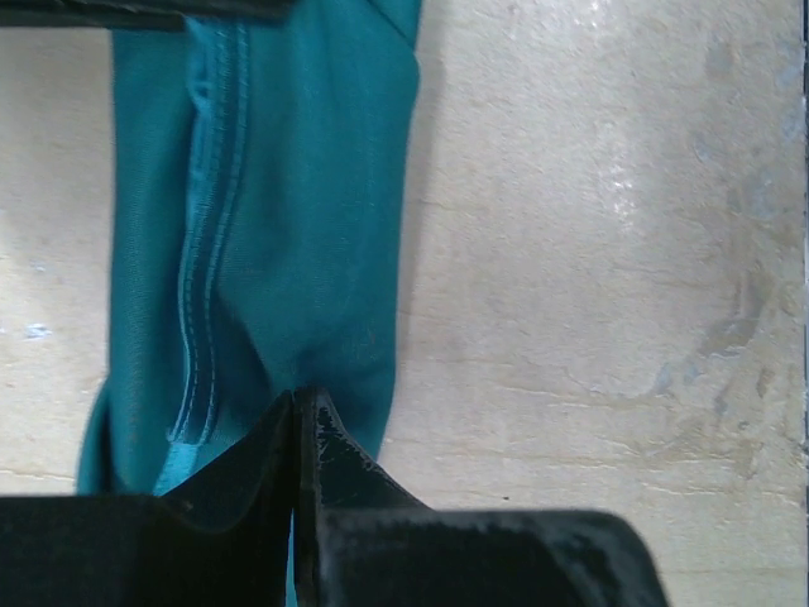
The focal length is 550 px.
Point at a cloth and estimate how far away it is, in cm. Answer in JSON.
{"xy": [267, 106], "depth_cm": 13.4}
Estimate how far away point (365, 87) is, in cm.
13.2
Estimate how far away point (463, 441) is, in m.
0.174
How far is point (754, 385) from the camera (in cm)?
15.7
